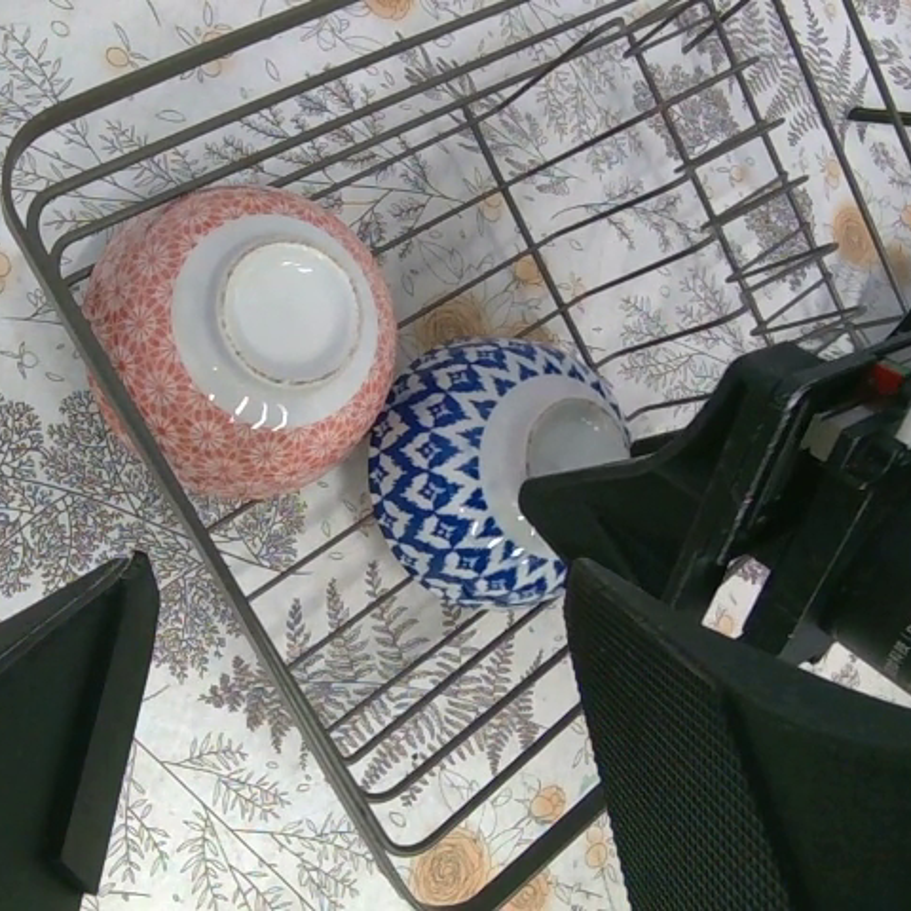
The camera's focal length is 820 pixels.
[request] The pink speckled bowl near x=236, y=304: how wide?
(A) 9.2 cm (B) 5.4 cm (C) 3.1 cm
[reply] (A) 9.2 cm
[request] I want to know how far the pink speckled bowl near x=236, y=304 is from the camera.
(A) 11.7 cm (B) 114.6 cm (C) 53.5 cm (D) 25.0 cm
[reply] (D) 25.0 cm
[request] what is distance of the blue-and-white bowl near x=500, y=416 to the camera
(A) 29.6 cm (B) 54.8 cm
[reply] (A) 29.6 cm
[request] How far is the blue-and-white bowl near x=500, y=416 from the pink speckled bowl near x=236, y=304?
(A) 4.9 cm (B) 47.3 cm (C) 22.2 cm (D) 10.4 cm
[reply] (D) 10.4 cm
